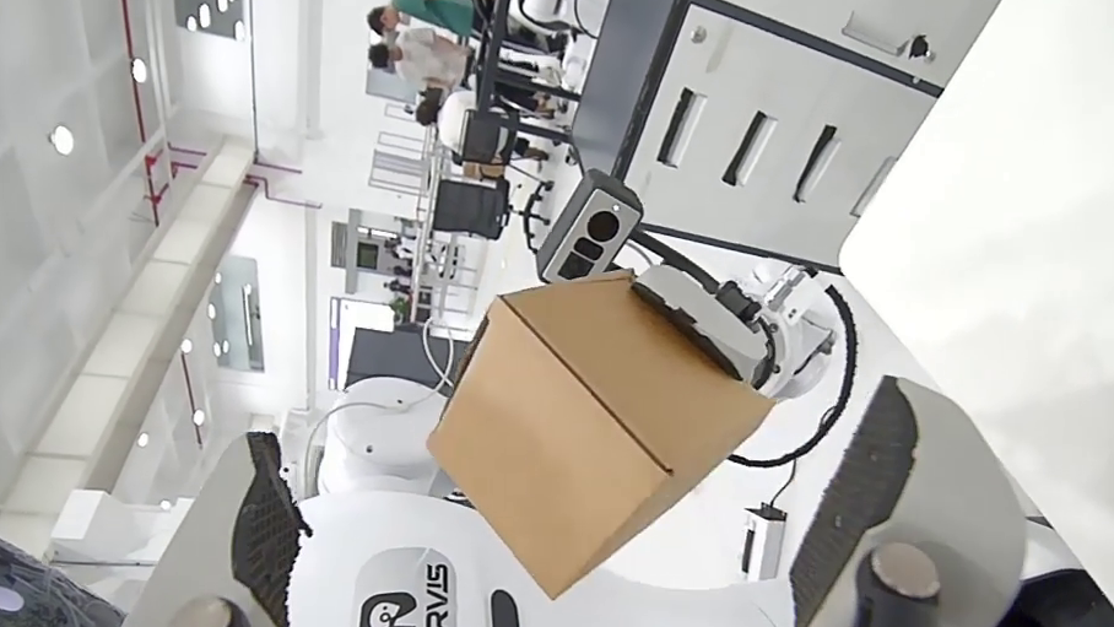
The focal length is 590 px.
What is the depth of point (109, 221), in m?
5.18
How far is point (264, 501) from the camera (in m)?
0.10
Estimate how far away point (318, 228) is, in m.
6.39
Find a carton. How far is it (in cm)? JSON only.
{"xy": [585, 431], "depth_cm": 17.7}
